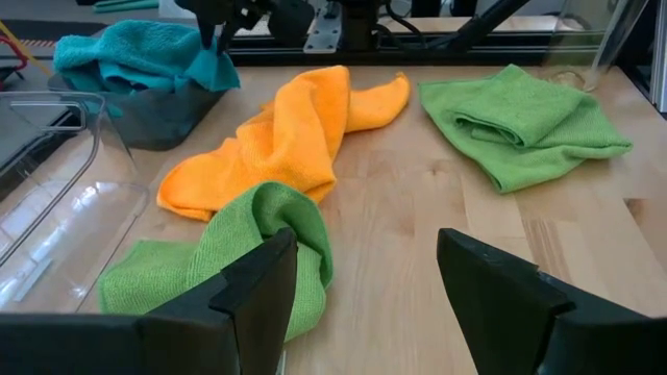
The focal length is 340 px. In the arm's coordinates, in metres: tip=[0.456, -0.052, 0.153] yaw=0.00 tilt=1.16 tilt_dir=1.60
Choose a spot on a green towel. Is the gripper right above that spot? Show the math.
Green towel: pixel (165, 267)
Spot straight below the gripper: below the image
Error right in the image ≈ -0.133 m
Error up in the image ≈ 0.064 m
Image right, in the arm's axes = (cos(yaw), sin(yaw)) = (cos(0.00), sin(0.00)) = (1.000, 0.000)
Image up, in the arm's axes = (-sin(yaw), cos(yaw)) = (0.000, 1.000)
Move = error right × image right + error up × image up = -0.133 × (1.000, 0.000) + 0.064 × (0.000, 1.000) = (-0.133, 0.064) m
Target = tip + move = (0.456, -0.052) + (-0.133, 0.064) = (0.323, 0.012) m
Length of the move = √((-0.133)² + 0.064²) = 0.148 m
Lined up (within 0.02 m)? 0.148 ≥ 0.02, so no
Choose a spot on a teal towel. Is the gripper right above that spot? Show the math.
Teal towel: pixel (147, 55)
Spot straight below the gripper: below the image
Error right in the image ≈ -0.230 m
Error up in the image ≈ 0.315 m
Image right, in the arm's axes = (cos(yaw), sin(yaw)) = (cos(0.00), sin(0.00)) = (1.000, 0.000)
Image up, in the arm's axes = (-sin(yaw), cos(yaw)) = (0.000, 1.000)
Move = error right × image right + error up × image up = -0.230 × (1.000, 0.000) + 0.315 × (0.000, 1.000) = (-0.230, 0.315) m
Target = tip + move = (0.456, -0.052) + (-0.230, 0.315) = (0.226, 0.263) m
Length of the move = √((-0.230)² + 0.315²) = 0.390 m
Lined up (within 0.02 m)? 0.390 ≥ 0.02, so no
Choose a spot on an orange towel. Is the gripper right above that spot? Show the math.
Orange towel: pixel (283, 147)
Spot straight below the gripper: below the image
Error right in the image ≈ -0.061 m
Error up in the image ≈ 0.171 m
Image right, in the arm's axes = (cos(yaw), sin(yaw)) = (cos(0.00), sin(0.00)) = (1.000, 0.000)
Image up, in the arm's axes = (-sin(yaw), cos(yaw)) = (0.000, 1.000)
Move = error right × image right + error up × image up = -0.061 × (1.000, 0.000) + 0.171 × (0.000, 1.000) = (-0.061, 0.171) m
Target = tip + move = (0.456, -0.052) + (-0.061, 0.171) = (0.395, 0.119) m
Length of the move = √((-0.061)² + 0.171²) = 0.182 m
Lined up (within 0.02 m)? 0.182 ≥ 0.02, so no
